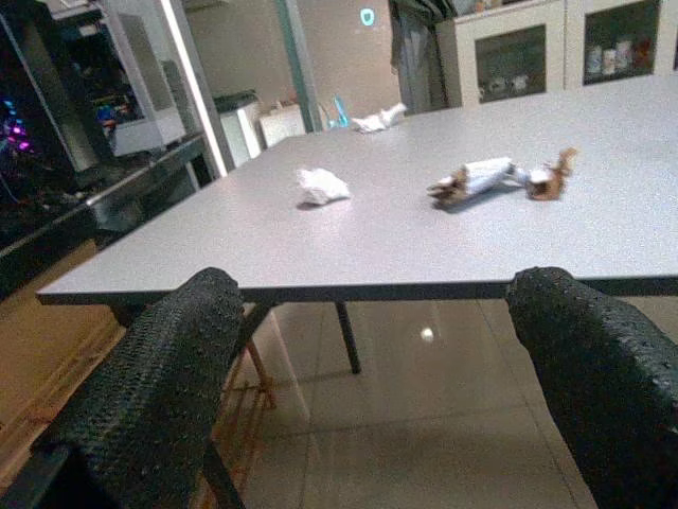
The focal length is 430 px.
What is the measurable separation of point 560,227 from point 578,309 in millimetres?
313

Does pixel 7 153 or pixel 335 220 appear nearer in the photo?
pixel 335 220

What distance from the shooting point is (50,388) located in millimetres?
722

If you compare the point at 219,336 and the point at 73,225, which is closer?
the point at 219,336

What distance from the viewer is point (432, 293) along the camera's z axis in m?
0.335

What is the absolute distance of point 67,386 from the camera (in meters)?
0.730

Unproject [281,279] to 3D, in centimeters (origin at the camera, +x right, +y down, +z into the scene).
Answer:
(-5.6, 2.7, 38.9)

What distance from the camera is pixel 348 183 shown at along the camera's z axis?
60.8cm

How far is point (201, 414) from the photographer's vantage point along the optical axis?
75 millimetres

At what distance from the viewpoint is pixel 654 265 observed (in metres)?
0.282

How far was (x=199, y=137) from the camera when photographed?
1.688m

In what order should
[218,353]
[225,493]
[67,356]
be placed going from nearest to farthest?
1. [218,353]
2. [225,493]
3. [67,356]

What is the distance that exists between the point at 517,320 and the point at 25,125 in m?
1.179

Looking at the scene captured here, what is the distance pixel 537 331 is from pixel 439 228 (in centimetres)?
32.5

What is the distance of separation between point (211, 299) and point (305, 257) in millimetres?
337

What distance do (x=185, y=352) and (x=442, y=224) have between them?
366 mm

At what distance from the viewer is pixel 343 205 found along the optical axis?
53.3 centimetres

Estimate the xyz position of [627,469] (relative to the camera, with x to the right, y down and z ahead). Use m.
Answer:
(0.042, 0.032, 0.063)

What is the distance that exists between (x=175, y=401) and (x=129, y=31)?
1607mm

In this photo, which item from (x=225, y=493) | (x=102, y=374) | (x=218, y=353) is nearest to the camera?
(x=102, y=374)

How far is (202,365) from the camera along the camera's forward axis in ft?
0.256

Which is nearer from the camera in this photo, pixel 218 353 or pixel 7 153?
pixel 218 353

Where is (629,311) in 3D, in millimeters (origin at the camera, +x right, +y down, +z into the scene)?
(48, 10, 72)
